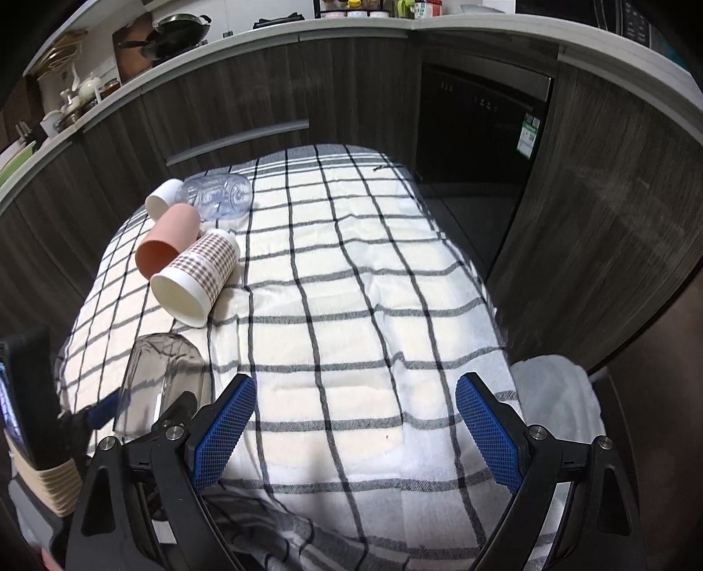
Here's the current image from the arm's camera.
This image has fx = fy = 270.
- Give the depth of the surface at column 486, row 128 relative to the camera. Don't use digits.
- nineteen inches
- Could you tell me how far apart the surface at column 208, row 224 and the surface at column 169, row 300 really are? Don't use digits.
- seven inches
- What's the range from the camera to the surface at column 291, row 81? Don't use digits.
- twenty-seven inches
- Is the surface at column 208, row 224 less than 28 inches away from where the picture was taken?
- yes
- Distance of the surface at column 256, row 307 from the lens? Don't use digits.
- ten inches
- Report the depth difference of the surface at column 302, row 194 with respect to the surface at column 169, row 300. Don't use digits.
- six inches
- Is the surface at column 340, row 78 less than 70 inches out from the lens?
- yes
